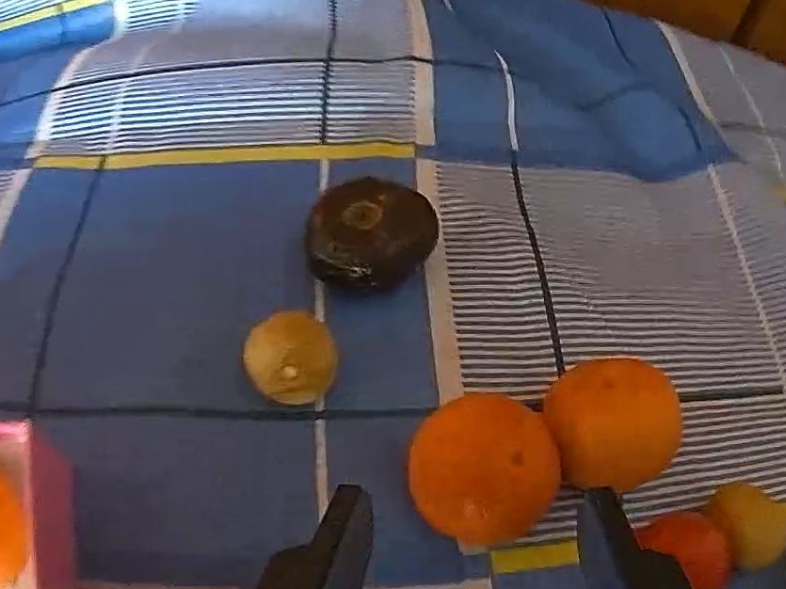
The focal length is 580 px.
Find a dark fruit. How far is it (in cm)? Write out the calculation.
Pixel: (372, 230)
Endpoints: (308, 219), (431, 250)
Apparent size = sqrt((431 - 308)^2 + (250 - 219)^2) = 127 px
Real size: about 4.1 cm
Depth = focal length * real size / apparent size = 580 * 4.1 / 127 = 18.7 cm
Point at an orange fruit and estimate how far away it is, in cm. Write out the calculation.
Pixel: (481, 471)
Endpoints: (484, 393), (484, 545)
Apparent size = 545 - 393 = 152 px
Real size: about 3.8 cm
Depth = focal length * real size / apparent size = 580 * 3.8 / 152 = 14.5 cm
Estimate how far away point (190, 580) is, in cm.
13.1
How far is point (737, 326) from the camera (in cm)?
21.5
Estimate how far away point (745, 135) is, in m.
0.279
